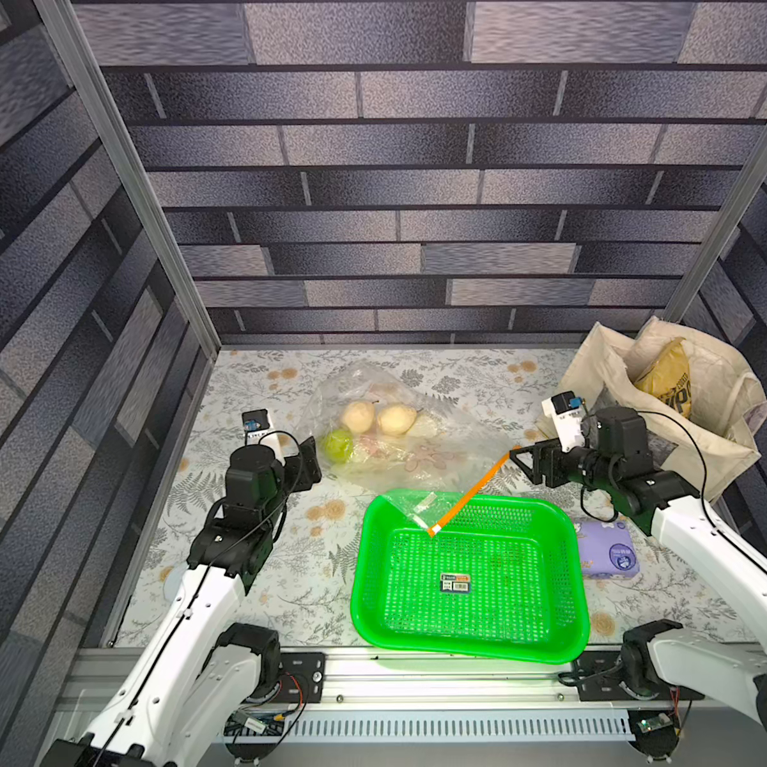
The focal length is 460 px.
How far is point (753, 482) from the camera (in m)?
0.913
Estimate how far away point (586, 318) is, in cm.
121.2
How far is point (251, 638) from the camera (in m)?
0.666
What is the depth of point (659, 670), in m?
0.631
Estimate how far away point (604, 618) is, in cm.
81.6
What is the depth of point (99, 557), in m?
0.824
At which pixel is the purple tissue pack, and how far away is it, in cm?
(608, 548), 82.8 cm
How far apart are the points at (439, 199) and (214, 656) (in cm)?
88.9
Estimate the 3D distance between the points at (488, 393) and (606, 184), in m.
0.514
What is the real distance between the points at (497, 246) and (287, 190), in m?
0.469
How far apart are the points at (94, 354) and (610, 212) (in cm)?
104.5
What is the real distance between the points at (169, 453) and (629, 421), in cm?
97.6
